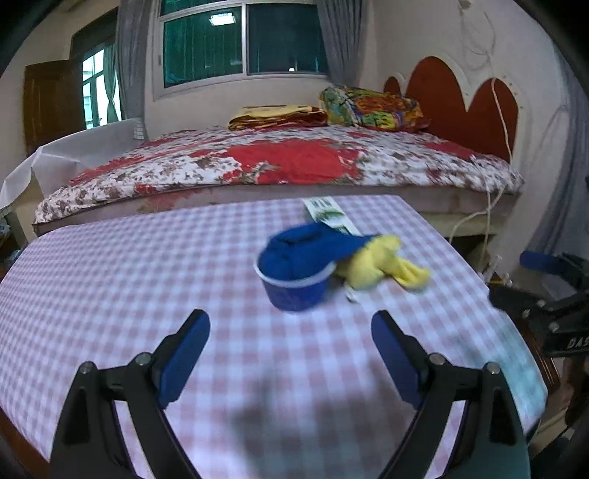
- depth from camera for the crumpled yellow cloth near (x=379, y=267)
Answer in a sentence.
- From where the picture was taken, the crumpled yellow cloth near (x=379, y=267) is about 245 millimetres away.
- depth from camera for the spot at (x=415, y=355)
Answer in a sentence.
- From where the picture was taken, the spot at (x=415, y=355) is about 70 millimetres away.
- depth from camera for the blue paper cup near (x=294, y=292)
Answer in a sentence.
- From where the picture was taken, the blue paper cup near (x=294, y=292) is about 211 millimetres away.
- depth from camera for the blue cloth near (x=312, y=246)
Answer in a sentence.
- From where the picture was taken, the blue cloth near (x=312, y=246) is about 223 millimetres away.
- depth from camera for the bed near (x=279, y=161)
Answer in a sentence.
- From where the picture was taken, the bed near (x=279, y=161) is about 490 millimetres away.
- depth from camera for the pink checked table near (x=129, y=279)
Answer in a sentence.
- From where the picture was taken, the pink checked table near (x=129, y=279) is about 281 millimetres away.
